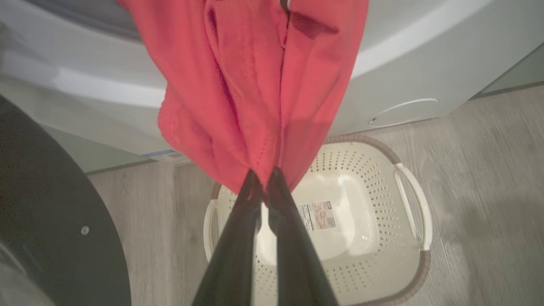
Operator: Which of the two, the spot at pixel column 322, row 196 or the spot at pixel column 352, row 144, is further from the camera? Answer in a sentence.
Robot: Between the spot at pixel column 322, row 196 and the spot at pixel column 352, row 144, the one lying at greater depth is the spot at pixel column 322, row 196.
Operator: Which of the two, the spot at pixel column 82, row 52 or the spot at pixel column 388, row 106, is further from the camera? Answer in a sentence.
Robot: Between the spot at pixel column 82, row 52 and the spot at pixel column 388, row 106, the one lying at greater depth is the spot at pixel column 388, row 106.
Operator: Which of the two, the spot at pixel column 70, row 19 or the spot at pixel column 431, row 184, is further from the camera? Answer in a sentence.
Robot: Between the spot at pixel column 70, row 19 and the spot at pixel column 431, row 184, the one lying at greater depth is the spot at pixel column 431, row 184.
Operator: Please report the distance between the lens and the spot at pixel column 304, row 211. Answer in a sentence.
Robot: From the lens, the spot at pixel column 304, row 211 is about 0.455 m away.
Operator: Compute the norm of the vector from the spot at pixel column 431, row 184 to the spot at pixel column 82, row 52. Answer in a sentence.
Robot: The actual distance between the spot at pixel column 431, row 184 and the spot at pixel column 82, row 52 is close to 0.583 m.
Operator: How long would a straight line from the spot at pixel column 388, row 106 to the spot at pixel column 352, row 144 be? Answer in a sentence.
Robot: The real-world distance between the spot at pixel column 388, row 106 and the spot at pixel column 352, row 144 is approximately 0.088 m.
